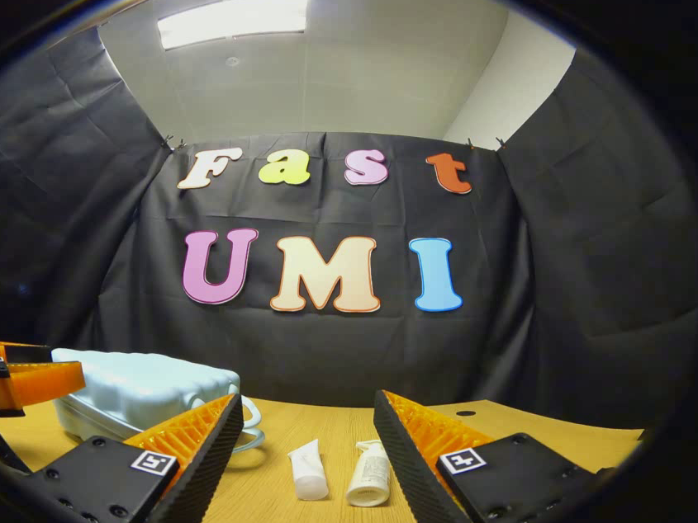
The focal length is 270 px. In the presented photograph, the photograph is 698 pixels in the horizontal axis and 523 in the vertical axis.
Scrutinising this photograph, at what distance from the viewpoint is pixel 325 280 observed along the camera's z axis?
87.2 centimetres

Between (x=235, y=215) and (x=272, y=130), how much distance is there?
2.10 meters

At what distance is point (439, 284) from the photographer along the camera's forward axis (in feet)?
2.89

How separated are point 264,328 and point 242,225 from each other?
18.03 inches

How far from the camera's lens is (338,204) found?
3.412ft

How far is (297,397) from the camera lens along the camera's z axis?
0.69 meters

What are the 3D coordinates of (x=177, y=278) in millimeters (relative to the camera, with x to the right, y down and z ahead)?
(-618, 60, 803)

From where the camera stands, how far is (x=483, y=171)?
1.17 metres

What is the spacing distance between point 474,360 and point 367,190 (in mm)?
849

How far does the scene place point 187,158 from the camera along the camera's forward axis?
44.48 inches

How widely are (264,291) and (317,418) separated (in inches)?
19.51

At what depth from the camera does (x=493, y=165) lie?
119.2 centimetres

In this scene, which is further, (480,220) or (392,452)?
(480,220)

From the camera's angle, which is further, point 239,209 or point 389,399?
point 239,209

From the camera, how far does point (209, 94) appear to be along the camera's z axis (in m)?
1.81

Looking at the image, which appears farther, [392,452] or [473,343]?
[473,343]

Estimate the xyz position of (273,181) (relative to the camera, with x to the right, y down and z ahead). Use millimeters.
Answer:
(-316, -401, 1068)

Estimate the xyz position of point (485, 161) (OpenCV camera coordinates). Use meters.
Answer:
(0.760, -0.627, 1.207)

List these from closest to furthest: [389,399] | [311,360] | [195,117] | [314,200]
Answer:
1. [389,399]
2. [311,360]
3. [314,200]
4. [195,117]

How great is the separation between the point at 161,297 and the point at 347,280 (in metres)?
0.68

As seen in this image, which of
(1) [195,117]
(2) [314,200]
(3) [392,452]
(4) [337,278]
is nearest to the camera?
(3) [392,452]

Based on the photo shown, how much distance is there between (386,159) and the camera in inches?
46.89

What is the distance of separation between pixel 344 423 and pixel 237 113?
9.725 ft
